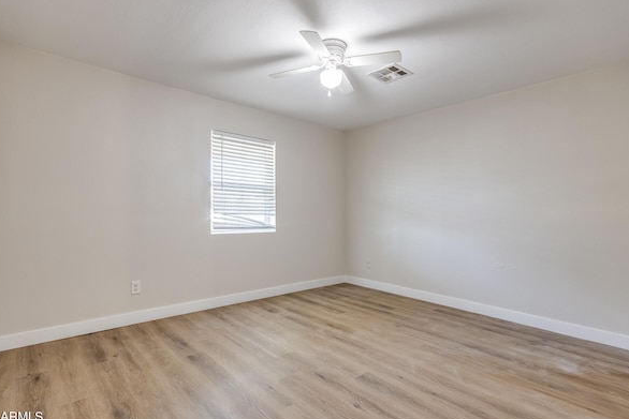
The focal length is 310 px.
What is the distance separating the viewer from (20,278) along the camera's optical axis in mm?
2387

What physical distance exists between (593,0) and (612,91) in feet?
3.95

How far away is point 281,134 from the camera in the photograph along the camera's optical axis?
13.5 ft

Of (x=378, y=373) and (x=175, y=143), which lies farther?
(x=175, y=143)

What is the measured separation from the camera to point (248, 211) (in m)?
3.83

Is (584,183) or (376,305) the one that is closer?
(584,183)

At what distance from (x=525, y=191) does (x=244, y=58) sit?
2.93 m

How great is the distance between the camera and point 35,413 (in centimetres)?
162

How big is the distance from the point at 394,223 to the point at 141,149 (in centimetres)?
312

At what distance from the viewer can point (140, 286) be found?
297cm

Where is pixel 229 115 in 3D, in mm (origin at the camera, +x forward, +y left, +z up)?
(3621, 990, 1092)

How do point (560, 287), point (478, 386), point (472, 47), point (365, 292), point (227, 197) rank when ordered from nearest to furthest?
point (478, 386), point (472, 47), point (560, 287), point (227, 197), point (365, 292)

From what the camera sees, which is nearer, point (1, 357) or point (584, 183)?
point (1, 357)

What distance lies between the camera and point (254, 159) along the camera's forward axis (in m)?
3.89

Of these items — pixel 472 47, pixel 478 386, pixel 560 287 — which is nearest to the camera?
pixel 478 386

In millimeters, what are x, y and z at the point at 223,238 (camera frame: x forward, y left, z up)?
(3578, 1038, -331)

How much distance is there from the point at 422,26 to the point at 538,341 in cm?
269

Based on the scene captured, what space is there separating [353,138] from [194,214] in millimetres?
2639

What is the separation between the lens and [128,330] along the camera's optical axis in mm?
2758

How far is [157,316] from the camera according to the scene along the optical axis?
3046 millimetres

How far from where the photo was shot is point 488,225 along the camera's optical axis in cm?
340

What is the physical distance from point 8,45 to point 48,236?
4.88ft

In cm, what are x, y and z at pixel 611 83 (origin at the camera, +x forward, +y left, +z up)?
(269, -250, 107)
